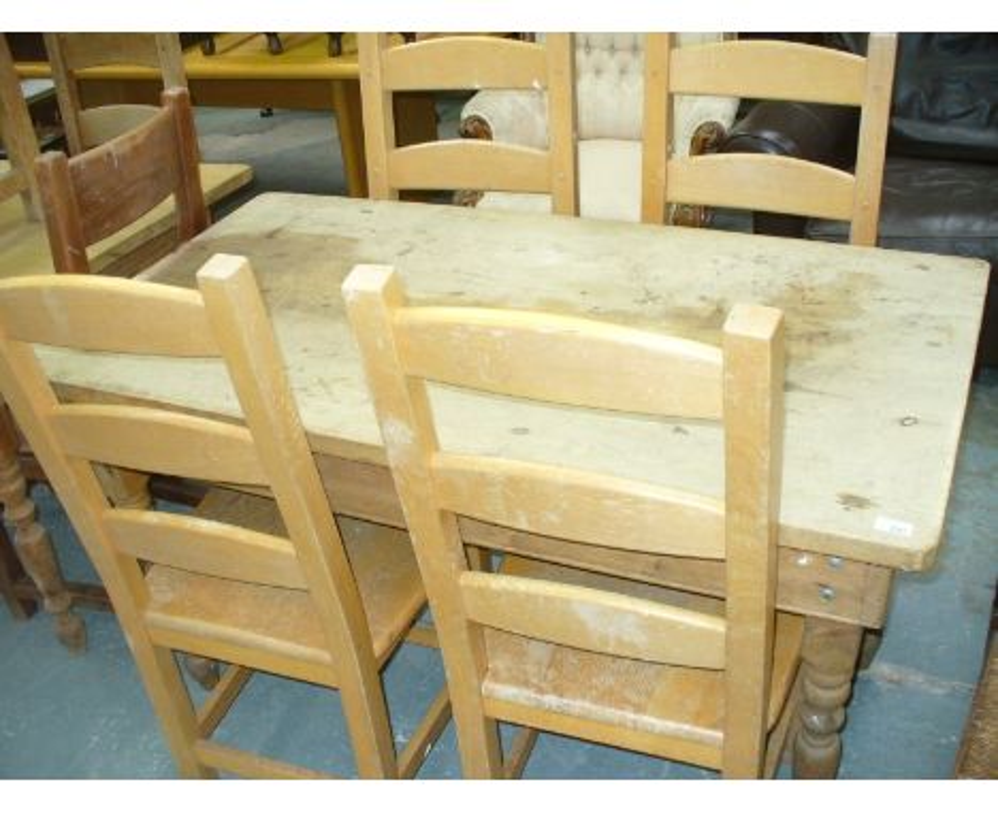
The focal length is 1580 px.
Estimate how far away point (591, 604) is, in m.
2.141
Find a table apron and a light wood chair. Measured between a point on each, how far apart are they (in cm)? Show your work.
Table apron: at (687, 574), depth ~ 225.7 cm
Light wood chair: at (578, 612), depth ~ 216.0 cm
Offset in the image plane ~ 16.5 cm
Depth offset = 225.7 - 216.0 = 9.7 cm
Total distance = sqrt(offset in the image plane**2 + depth offset**2) = sqrt(16.5**2 + 9.7**2) = 19.1 cm
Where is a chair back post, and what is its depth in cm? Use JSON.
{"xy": [297, 495], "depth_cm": 221.8}
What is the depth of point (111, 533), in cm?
243.5
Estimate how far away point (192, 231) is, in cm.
311.7
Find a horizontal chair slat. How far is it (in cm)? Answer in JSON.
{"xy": [561, 359], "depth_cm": 182.5}
